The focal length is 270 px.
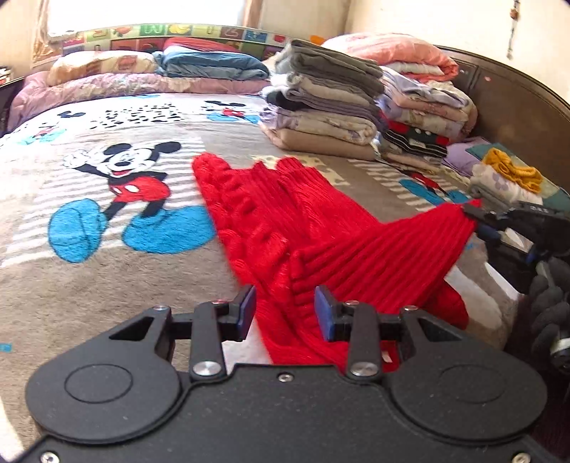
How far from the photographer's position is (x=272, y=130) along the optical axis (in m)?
0.561

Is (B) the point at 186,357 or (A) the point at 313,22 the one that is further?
(A) the point at 313,22

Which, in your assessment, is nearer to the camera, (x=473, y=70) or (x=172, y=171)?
(x=172, y=171)

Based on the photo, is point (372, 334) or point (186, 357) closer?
point (372, 334)

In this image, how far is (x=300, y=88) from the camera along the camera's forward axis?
476 mm

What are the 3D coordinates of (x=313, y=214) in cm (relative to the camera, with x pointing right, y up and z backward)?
(3.0, 1.6, -28.7)

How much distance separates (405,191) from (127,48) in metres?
1.685

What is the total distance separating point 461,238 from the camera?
211 millimetres

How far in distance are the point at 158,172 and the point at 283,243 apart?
256 mm

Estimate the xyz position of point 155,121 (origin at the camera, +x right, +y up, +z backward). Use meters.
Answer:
(-0.349, 0.286, -0.605)

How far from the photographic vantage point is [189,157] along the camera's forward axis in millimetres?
426

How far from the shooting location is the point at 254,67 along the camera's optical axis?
3.963ft

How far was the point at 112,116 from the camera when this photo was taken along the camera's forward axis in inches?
25.22

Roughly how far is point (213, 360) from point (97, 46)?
1824 millimetres

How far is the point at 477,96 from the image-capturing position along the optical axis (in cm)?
91.5

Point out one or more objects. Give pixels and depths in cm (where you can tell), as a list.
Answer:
- Mickey Mouse blanket [89,285]: 18.0 cm
- dark headboard [516,107]
- red ribbed knit garment [285,228]: 26.8 cm

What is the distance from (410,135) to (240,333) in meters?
0.667

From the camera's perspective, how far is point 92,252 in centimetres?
20.9
